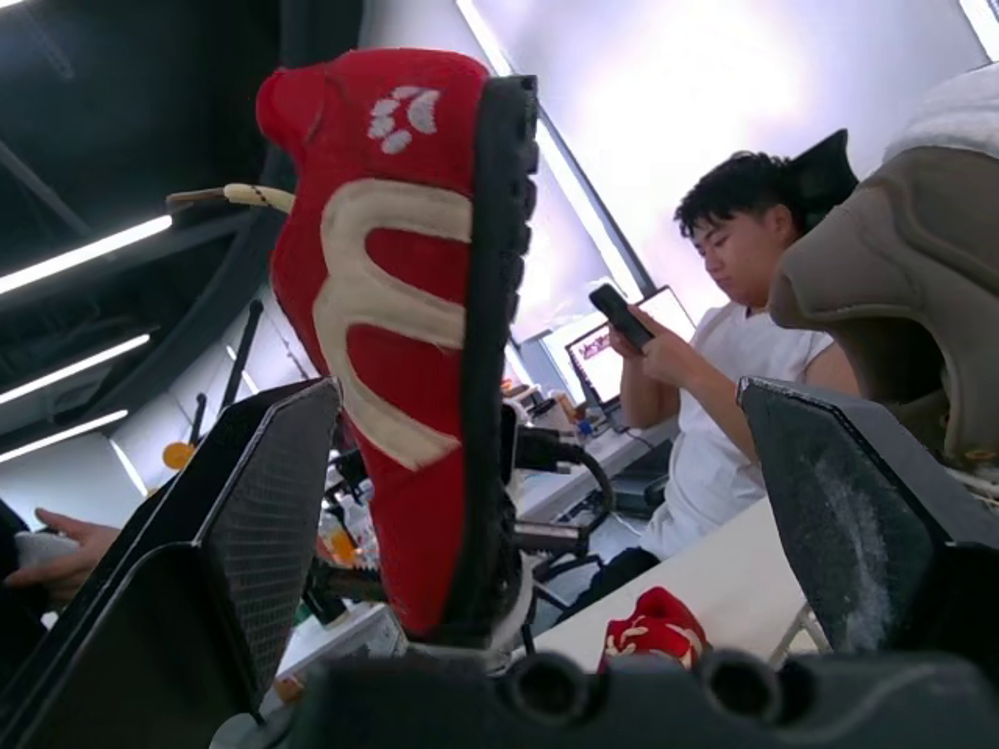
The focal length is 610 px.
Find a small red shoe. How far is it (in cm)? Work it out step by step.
Location: (661, 628)
Opposite edges: (607, 629), (700, 627)
Span in pixels = √((700 - 607)² + (629 - 627)²) = 93 px
Actual span ≈ 7.7 cm
Distance = focal length × actual span / span in pixels = 610 × 7.7 / 93 = 50.5 cm
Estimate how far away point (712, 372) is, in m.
1.019
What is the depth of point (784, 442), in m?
0.089
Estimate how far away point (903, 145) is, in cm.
20.1
